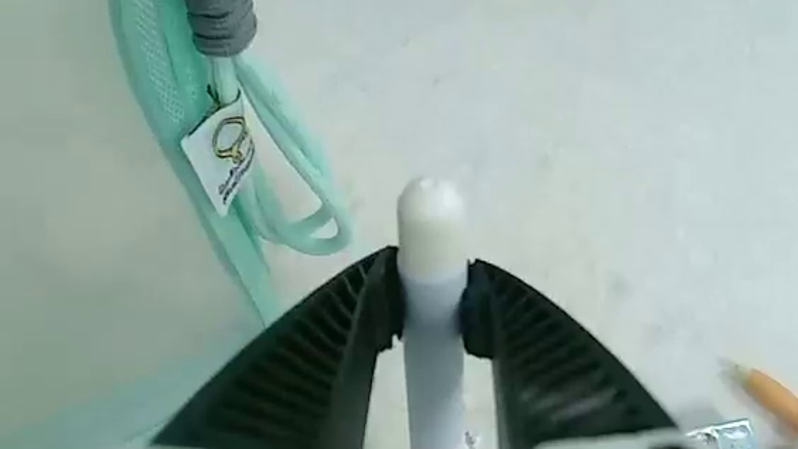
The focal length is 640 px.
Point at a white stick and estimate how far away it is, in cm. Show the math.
Position in the image: (432, 261)
Endpoints: (403, 346), (461, 346)
Size in pixels = 461 − 403 = 58 px
True size ≈ 1.2 cm
Distance = focal length × true size ÷ size in pixels = 640 × 1.2 ÷ 58 = 13.2 cm
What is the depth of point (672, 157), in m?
0.33
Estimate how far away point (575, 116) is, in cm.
32.7
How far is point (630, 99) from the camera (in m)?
0.34
